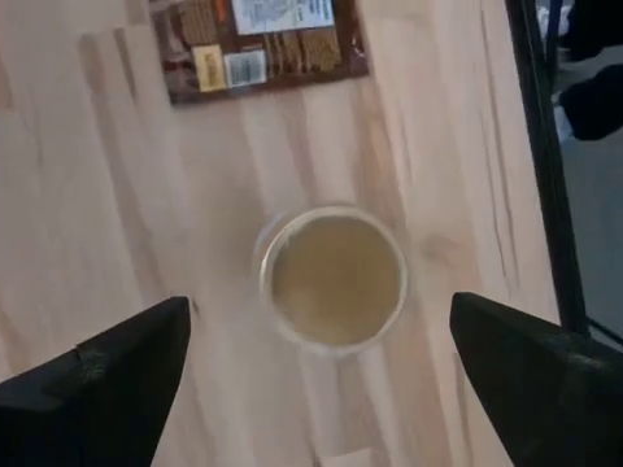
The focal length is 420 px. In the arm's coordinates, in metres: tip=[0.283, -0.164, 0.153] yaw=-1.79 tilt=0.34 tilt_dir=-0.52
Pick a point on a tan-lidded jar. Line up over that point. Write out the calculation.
Tan-lidded jar: at (330, 265)
Going straight down, the gripper lands at: (290, 284)
Gap right in the picture ≈ 0.016 m
Gap up in the picture ≈ 0.008 m
Picture right, in the arm's axes = (cos(yaw), sin(yaw)) = (cos(-1.79), sin(-1.79)) = (-0.217, -0.976)
Picture up, in the arm's axes = (-sin(yaw), cos(yaw)) = (0.976, -0.217)
Move = gap right × picture right + gap up × picture up = 0.016 × (-0.217, -0.976) + 0.008 × (0.976, -0.217) = (0.004, -0.017) m
New position = tip + move = (0.283, -0.164) + (0.004, -0.017) = (0.287, -0.181) m
Length of the move = √(0.004² + (-0.017)²) = 0.017 m
Lined up already (within 0.02 m)? 0.017 < 0.02, so yes
